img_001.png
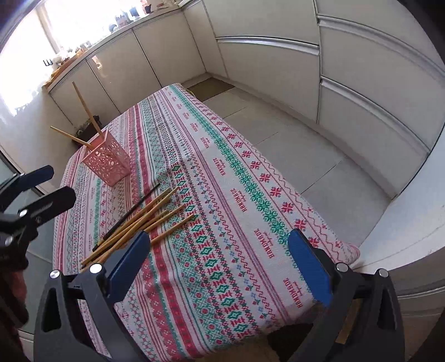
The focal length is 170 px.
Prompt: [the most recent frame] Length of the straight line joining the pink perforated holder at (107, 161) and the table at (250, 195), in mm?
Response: 292 mm

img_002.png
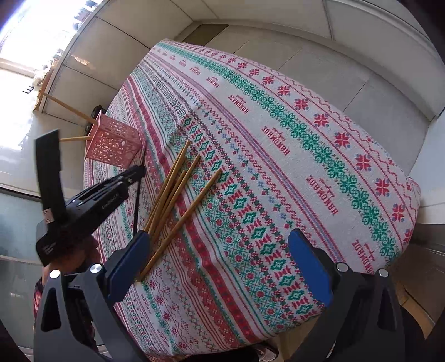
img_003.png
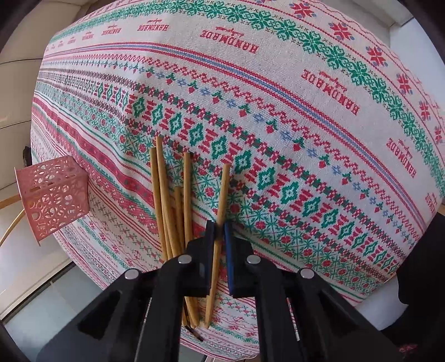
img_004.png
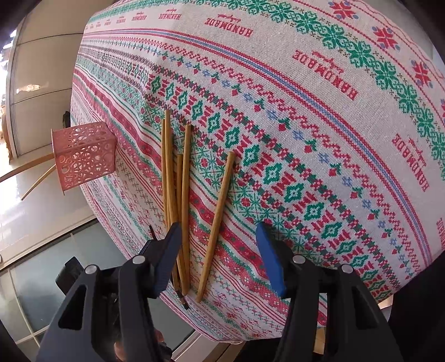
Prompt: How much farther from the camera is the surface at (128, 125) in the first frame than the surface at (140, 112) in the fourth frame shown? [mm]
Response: 350 mm

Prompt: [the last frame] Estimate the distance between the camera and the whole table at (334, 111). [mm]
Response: 69 mm

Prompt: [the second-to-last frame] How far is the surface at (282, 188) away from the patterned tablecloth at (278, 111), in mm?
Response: 47 mm

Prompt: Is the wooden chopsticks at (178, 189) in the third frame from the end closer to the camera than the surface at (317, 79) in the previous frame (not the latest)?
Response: nope

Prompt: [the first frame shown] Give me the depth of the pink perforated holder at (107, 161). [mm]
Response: 302 mm

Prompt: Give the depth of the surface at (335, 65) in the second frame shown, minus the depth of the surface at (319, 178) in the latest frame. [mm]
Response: 307 mm

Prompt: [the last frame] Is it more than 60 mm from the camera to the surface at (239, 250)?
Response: yep

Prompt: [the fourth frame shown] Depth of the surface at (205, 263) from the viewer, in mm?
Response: 168 mm

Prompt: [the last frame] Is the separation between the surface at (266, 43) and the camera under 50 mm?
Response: nope

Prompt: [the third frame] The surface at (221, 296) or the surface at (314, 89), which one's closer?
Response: the surface at (314, 89)

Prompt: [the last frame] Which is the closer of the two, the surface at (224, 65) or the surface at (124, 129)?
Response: the surface at (224, 65)

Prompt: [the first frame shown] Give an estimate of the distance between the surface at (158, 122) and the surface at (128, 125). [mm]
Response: 149 mm

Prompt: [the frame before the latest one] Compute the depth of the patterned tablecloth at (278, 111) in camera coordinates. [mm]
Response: 89 mm

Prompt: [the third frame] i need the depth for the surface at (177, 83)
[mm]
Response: 101 mm

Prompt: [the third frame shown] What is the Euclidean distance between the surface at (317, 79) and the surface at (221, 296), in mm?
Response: 204 mm

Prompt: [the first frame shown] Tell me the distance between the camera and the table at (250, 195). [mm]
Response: 236 mm

